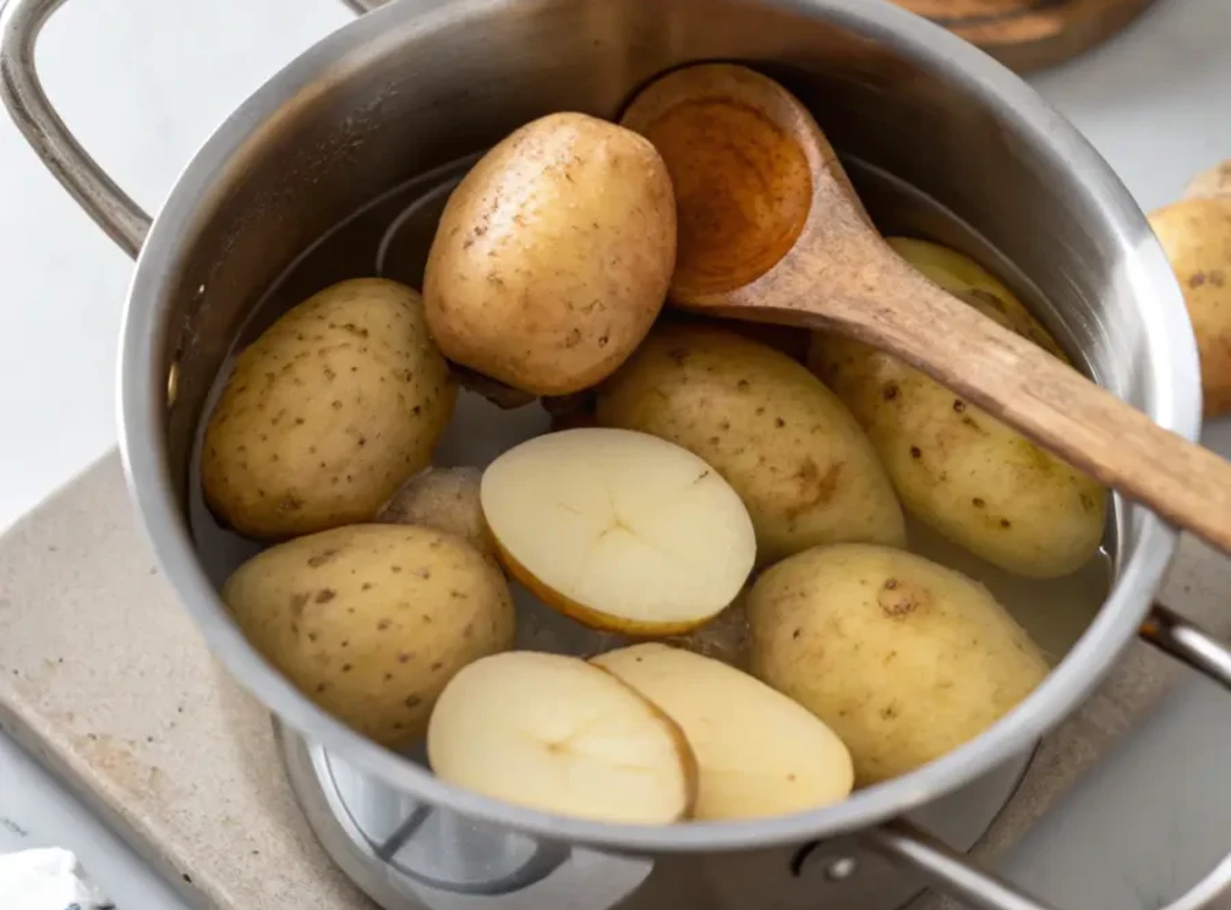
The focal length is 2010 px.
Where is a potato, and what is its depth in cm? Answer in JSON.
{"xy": [967, 442], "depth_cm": 49.5}
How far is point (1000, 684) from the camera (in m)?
0.452
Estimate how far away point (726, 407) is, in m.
0.502
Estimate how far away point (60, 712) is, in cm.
50.0
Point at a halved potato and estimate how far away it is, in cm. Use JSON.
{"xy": [560, 742], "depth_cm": 42.8}
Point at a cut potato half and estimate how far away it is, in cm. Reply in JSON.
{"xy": [620, 530], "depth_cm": 48.6}
